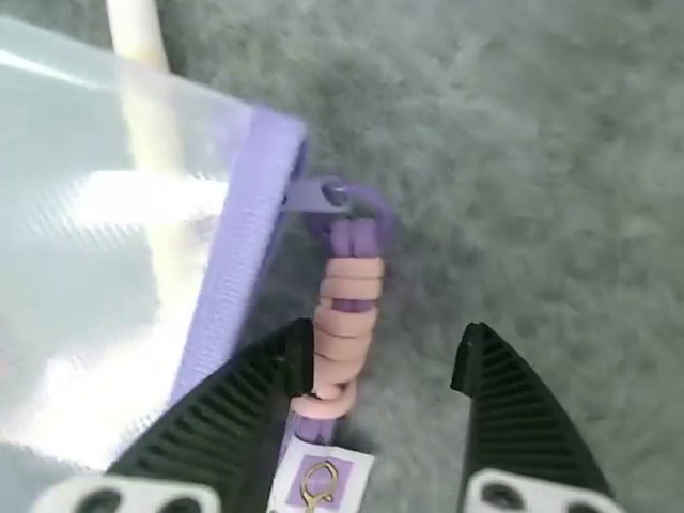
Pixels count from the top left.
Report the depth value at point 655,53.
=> 5.2in.
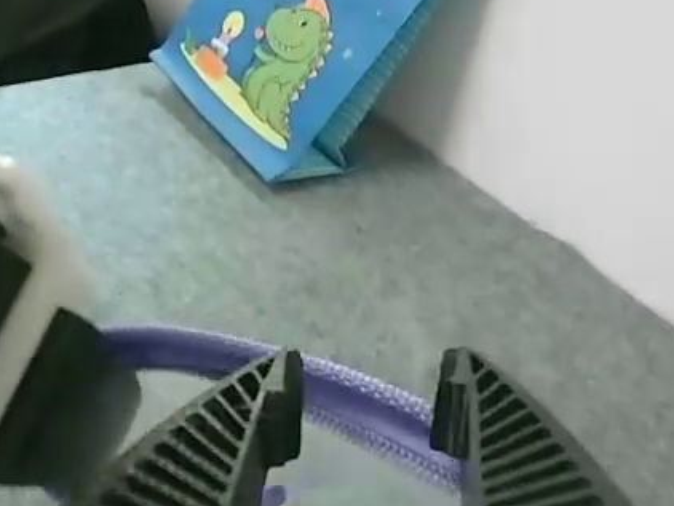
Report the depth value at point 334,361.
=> 15.4in.
